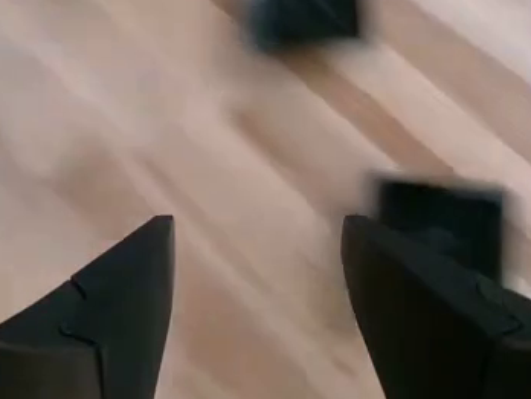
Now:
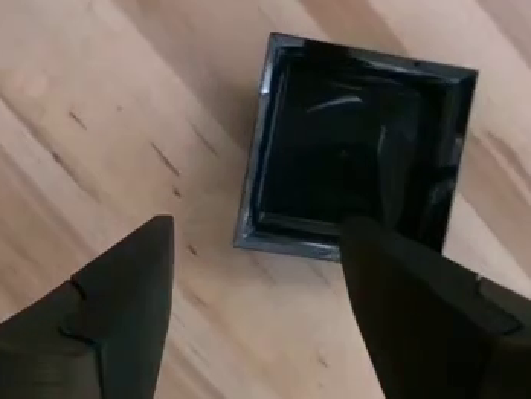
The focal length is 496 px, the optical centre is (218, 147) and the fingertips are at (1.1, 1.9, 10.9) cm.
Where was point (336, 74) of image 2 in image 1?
[416, 196]
